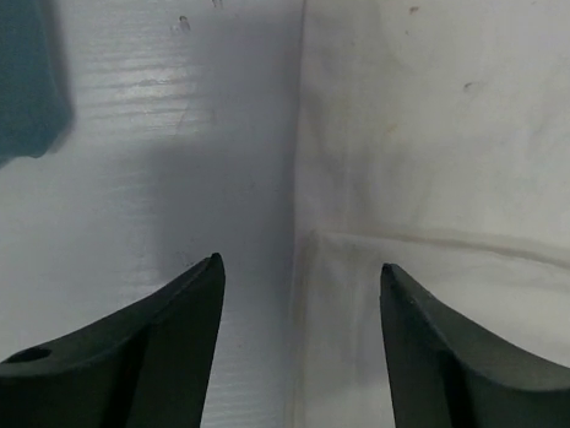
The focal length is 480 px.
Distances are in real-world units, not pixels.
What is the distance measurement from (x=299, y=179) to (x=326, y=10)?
0.059m

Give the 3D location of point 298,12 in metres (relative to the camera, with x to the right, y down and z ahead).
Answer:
(0.005, -0.068, 0.161)

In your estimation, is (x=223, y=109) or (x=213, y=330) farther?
(x=223, y=109)

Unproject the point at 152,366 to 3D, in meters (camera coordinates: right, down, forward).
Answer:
(-0.025, 0.028, 0.091)

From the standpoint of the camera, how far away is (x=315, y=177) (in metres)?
0.176

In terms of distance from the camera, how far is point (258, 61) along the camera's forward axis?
0.164 meters

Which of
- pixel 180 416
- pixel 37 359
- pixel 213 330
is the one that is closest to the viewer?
pixel 37 359

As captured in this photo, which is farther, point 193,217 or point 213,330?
point 193,217

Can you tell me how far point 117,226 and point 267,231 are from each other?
0.053 meters

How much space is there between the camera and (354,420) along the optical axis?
0.204m

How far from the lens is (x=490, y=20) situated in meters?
0.168

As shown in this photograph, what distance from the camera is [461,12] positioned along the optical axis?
0.166 m

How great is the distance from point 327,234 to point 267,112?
0.051 metres

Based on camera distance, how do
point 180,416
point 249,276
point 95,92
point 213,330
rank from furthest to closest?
1. point 249,276
2. point 95,92
3. point 213,330
4. point 180,416

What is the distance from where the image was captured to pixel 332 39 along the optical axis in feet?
0.539

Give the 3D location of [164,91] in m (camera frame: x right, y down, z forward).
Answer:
(-0.040, -0.041, 0.163)

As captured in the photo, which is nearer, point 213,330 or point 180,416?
point 180,416

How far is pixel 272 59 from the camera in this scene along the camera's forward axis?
164 mm

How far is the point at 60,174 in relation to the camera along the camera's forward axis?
16.7 centimetres

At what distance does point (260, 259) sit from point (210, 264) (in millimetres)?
44

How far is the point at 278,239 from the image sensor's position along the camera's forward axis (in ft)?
0.592

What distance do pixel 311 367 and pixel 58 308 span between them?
98mm

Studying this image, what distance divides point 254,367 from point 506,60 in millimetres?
153
